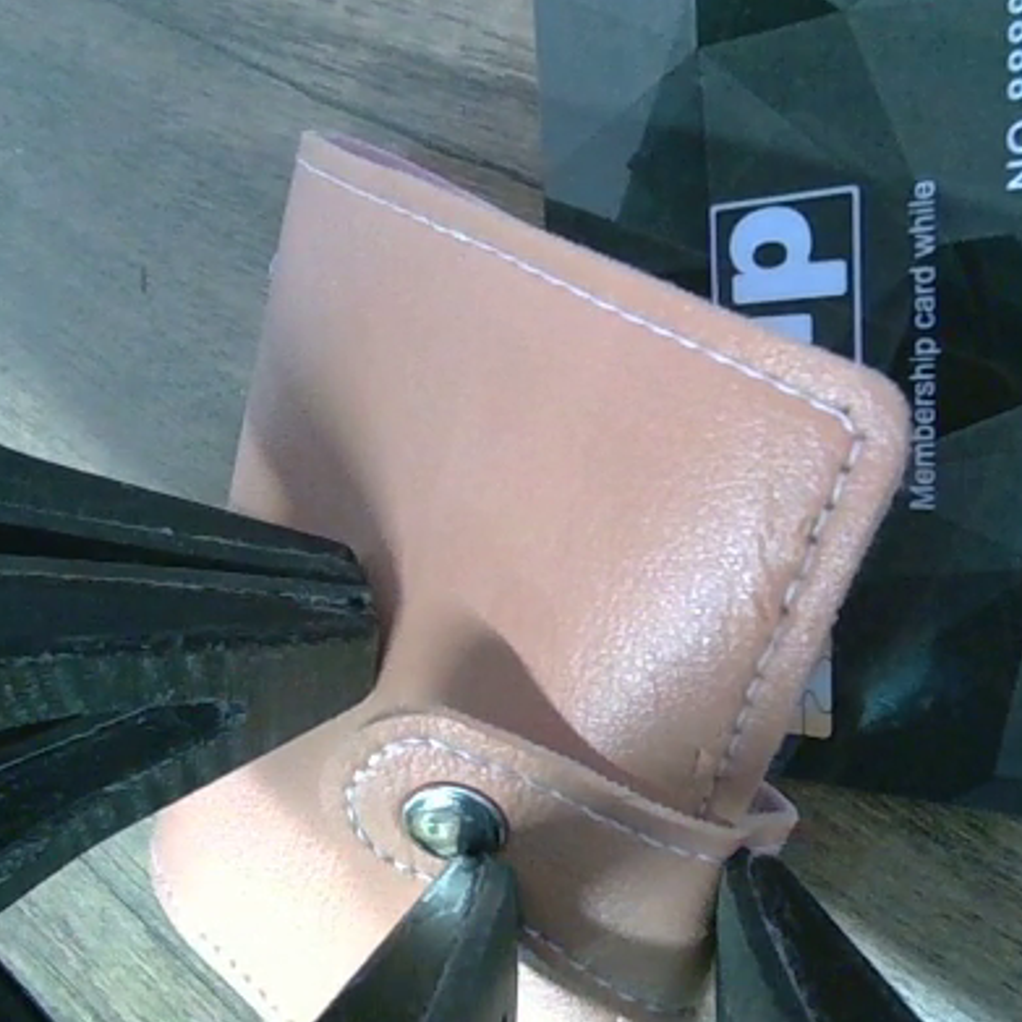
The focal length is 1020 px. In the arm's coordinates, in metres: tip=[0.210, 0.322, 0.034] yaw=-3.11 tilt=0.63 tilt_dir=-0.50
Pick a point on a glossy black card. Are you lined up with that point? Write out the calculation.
Glossy black card: pixel (824, 121)
Spot straight below the gripper: (612, 914)
Error right in the image ≈ 0.012 m
Error up in the image ≈ 0.073 m
Image right, in the arm's axes = (cos(yaw), sin(yaw)) = (cos(-3.11), sin(-3.11)) = (-1.000, -0.032)
Image up, in the arm's axes = (-sin(yaw), cos(yaw)) = (0.032, -1.000)
Move = error right × image right + error up × image up = 0.012 × (-1.000, -0.032) + 0.073 × (0.032, -1.000) = (-0.010, -0.073) m
Goal = tip + move = (0.210, 0.322) + (-0.010, -0.073) = (0.200, 0.249) m
Length of the move = √((-0.010)² + (-0.073)²) = 0.074 m
Lined up (within 0.02 m)? 0.074 ≥ 0.02, so no
